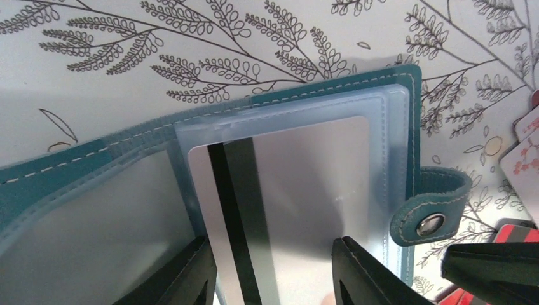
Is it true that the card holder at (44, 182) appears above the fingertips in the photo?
yes
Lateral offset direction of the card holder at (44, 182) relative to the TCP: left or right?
left
